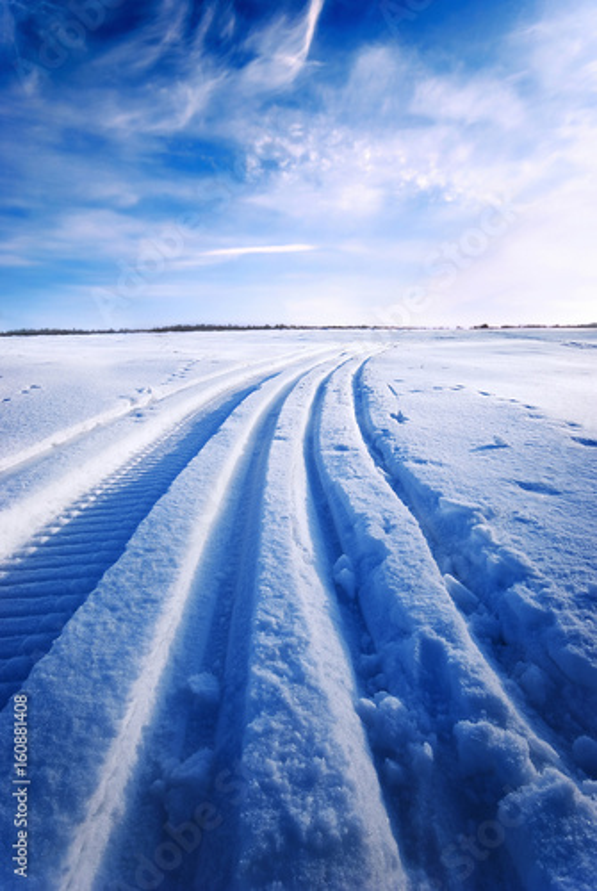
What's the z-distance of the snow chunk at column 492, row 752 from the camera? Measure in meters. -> I'd estimate 0.601 meters.
